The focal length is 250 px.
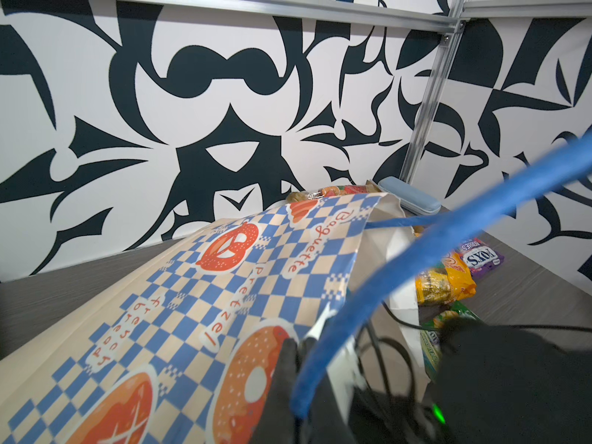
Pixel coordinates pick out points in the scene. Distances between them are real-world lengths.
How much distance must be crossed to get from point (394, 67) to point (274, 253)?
672 mm

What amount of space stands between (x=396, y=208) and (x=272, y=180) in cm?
48.6

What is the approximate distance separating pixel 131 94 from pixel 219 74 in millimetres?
154

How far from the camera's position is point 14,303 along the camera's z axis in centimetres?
40.0

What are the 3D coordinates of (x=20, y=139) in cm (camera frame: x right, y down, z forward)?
(-41.8, -11.7, 37.5)

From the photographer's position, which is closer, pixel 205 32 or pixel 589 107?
pixel 205 32

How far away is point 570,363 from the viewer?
0.283ft

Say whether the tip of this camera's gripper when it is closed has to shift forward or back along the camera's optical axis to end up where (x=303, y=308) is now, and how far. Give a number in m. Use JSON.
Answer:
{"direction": "forward", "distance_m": 0.025}

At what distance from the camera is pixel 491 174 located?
2.146 ft

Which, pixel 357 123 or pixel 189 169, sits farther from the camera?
pixel 357 123

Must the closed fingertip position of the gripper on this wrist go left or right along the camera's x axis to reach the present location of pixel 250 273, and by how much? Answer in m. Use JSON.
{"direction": "left", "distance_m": 0.030}

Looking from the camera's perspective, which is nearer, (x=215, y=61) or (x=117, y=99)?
(x=117, y=99)

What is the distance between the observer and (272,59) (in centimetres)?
48.6

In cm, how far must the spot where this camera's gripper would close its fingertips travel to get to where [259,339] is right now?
3.0

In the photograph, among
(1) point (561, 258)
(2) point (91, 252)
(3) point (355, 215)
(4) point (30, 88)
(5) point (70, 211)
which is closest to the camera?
(3) point (355, 215)

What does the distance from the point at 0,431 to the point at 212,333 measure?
12.0 cm

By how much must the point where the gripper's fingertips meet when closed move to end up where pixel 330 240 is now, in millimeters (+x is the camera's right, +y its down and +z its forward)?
(21, -37, 52)

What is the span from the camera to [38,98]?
362 mm

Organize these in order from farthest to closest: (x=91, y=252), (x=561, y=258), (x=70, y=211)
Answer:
1. (x=561, y=258)
2. (x=91, y=252)
3. (x=70, y=211)

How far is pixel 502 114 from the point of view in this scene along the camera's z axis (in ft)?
1.978

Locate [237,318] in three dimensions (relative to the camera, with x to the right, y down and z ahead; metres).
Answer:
(-0.032, 0.050, 0.141)

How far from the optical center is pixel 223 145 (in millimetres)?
527

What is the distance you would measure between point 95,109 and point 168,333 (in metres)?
0.420

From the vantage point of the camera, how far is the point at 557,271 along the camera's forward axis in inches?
22.99

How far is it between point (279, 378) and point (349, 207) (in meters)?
0.112

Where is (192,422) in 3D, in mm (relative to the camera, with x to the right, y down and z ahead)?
(-46, 83, 113)

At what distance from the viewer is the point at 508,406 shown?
0.084 m
